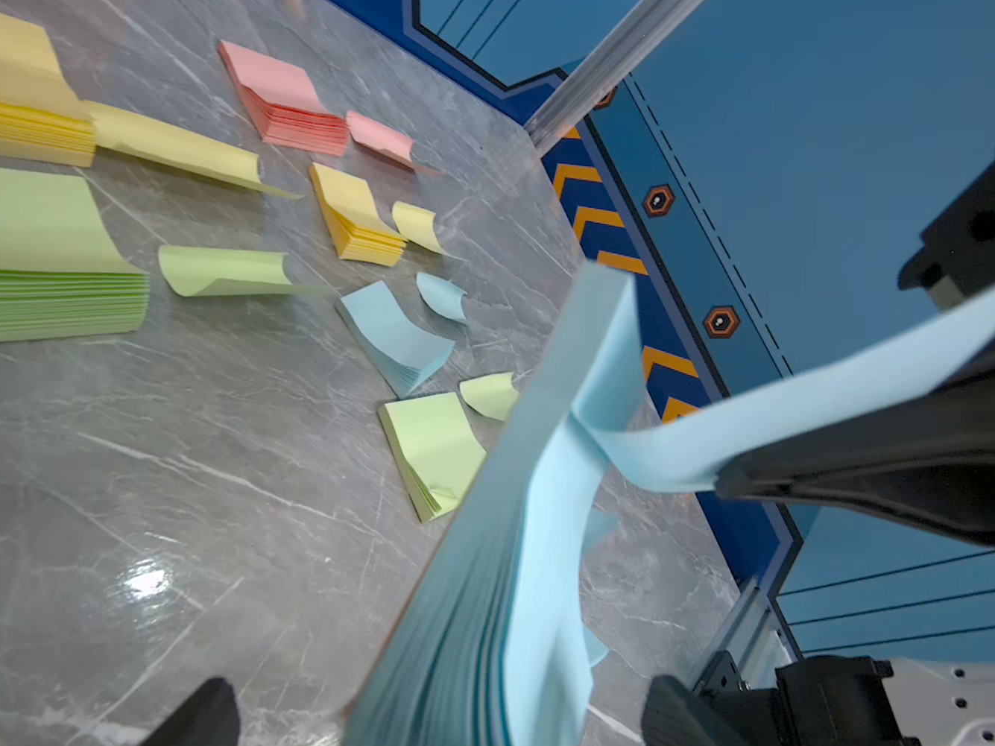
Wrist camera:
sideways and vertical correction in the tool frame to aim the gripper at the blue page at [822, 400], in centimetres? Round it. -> 7 cm to the right, then 5 cm up
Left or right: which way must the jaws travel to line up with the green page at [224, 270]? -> left
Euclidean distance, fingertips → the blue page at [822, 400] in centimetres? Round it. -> 9 cm
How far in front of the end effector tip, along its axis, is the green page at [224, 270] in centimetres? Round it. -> 22 cm
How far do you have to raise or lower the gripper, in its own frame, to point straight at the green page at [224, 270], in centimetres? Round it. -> 3 cm up
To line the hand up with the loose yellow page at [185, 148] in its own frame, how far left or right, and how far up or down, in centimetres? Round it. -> 15 cm to the left, then 9 cm up
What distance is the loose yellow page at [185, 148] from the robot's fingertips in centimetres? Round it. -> 32 cm
